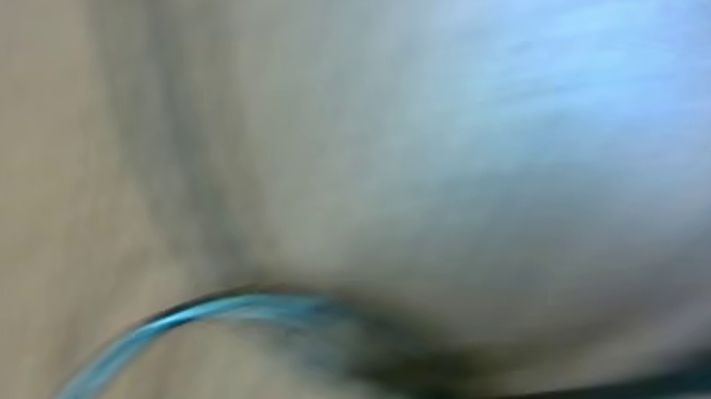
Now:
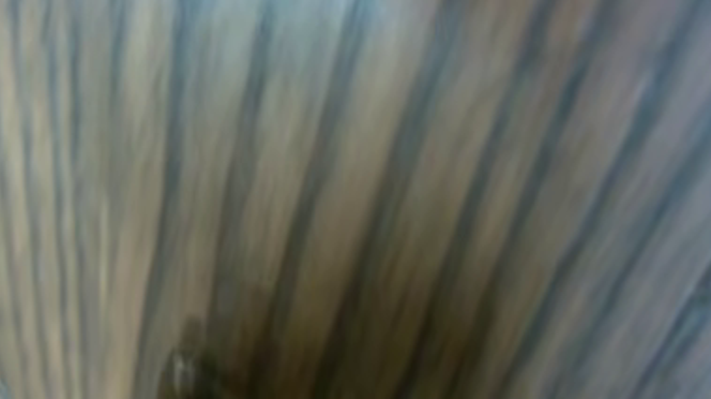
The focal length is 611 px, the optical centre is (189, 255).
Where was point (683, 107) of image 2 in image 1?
out of view
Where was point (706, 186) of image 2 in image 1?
out of view
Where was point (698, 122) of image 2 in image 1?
out of view
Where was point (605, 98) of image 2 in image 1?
out of view
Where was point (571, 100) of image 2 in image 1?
out of view
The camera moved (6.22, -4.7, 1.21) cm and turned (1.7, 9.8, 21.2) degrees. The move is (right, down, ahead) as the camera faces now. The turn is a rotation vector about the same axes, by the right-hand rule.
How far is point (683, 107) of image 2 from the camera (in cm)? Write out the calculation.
Same point in image 1: out of view, so can't triangulate
Depth ≈ 5.5 cm
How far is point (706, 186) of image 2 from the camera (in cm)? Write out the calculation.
Same point in image 1: out of view, so can't triangulate
Depth ≈ 5.6 cm
